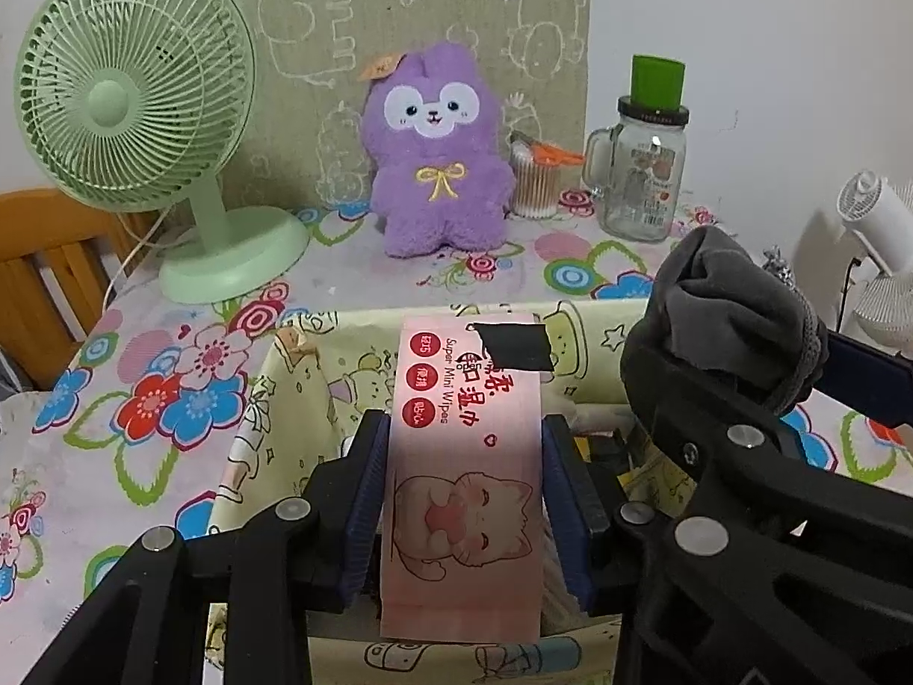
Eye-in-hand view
the purple plush toy at (431, 121) physical width (millimeters) = 119
dist the purple plush toy at (431, 121) to the pink packet at (460, 562) (millimeters) = 380
